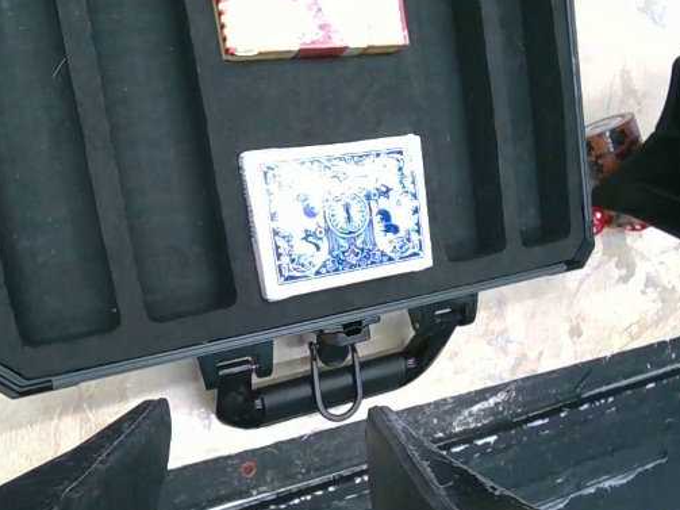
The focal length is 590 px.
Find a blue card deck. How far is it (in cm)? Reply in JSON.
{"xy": [334, 195], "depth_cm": 27.2}
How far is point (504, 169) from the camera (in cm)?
31.7
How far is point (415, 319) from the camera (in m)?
0.320
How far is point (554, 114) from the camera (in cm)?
33.8
